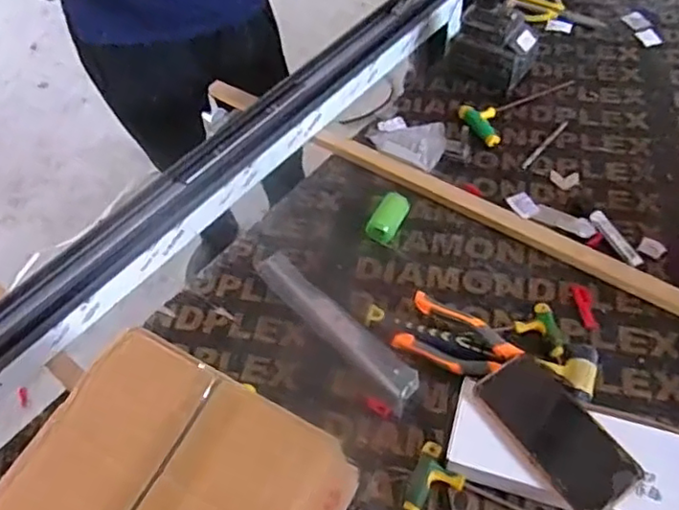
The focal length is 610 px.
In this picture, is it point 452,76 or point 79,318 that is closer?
point 79,318

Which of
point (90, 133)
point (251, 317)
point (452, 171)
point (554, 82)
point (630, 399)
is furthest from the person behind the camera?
point (90, 133)

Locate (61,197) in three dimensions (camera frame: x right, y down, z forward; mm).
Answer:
(-955, -196, 2095)

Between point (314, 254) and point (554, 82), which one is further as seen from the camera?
point (554, 82)

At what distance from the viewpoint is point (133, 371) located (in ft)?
1.727

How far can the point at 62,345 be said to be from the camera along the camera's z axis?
0.717 m

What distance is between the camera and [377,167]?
901 millimetres

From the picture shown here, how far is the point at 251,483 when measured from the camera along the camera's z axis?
0.466 metres

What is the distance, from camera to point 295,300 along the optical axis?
760 millimetres

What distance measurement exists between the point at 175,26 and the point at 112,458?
2.644ft

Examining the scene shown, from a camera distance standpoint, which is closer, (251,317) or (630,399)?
(630,399)

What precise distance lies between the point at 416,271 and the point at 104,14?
72.5 cm

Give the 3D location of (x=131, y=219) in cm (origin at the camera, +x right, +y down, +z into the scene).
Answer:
(-26.0, -4.5, 76.4)

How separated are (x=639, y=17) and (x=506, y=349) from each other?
2.431ft

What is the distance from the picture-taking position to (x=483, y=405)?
0.630m

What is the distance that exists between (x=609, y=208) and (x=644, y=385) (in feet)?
0.830

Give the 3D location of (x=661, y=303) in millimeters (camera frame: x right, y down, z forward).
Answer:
(381, 57, 734)

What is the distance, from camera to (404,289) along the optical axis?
77.0 centimetres

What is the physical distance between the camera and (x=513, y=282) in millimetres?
768

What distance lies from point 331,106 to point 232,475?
0.598 meters

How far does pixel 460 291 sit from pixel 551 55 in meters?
0.496

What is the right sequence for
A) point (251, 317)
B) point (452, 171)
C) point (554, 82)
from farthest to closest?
1. point (554, 82)
2. point (452, 171)
3. point (251, 317)

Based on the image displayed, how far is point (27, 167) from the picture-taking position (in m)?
2.029
